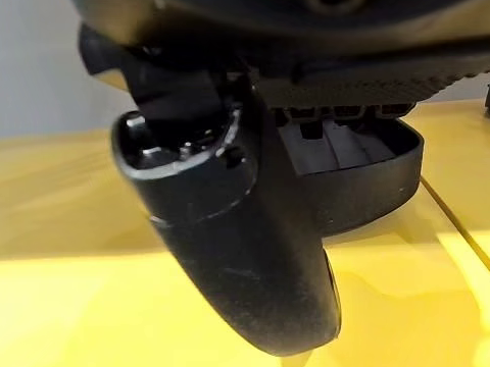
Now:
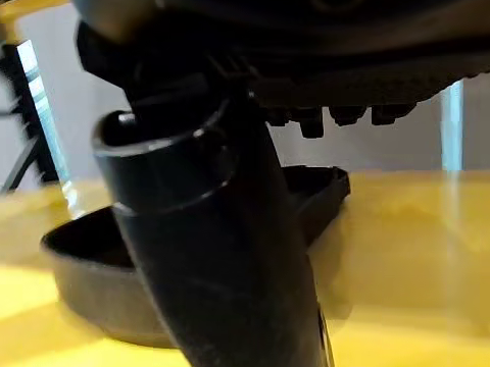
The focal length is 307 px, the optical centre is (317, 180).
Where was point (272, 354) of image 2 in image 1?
on the gripper
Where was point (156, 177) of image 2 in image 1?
on the gripper
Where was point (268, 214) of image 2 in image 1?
on the gripper
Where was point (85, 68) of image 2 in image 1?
on the gripper
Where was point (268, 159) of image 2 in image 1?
on the gripper
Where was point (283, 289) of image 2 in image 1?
on the gripper
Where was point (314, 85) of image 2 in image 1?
on the gripper
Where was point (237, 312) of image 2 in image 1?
on the gripper
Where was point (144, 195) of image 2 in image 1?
on the gripper
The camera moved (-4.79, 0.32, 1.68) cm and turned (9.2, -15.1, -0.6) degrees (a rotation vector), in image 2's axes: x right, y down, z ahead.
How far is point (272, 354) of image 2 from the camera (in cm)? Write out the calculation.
Match in image 1: it moves with the camera, so can't triangulate
Depth ≈ 6.7 cm
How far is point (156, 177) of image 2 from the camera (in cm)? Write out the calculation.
Match in image 1: it moves with the camera, so can't triangulate
Depth ≈ 5.0 cm
